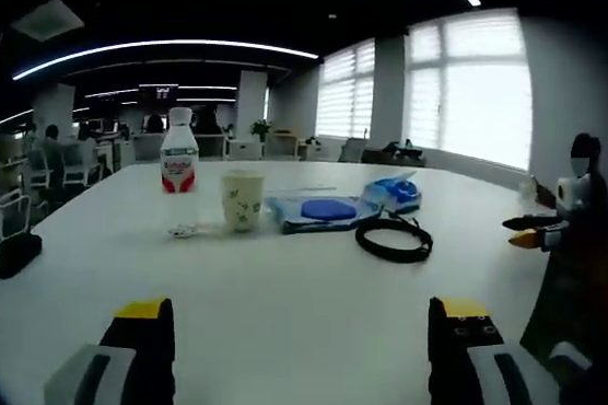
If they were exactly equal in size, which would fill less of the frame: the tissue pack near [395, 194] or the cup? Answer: the tissue pack
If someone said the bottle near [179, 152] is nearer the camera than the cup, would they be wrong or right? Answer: wrong
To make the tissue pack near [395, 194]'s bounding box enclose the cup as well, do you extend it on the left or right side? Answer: left
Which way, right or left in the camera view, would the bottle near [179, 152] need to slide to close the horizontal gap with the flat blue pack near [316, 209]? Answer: right
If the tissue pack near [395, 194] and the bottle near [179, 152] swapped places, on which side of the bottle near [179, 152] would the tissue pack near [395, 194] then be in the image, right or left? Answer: left
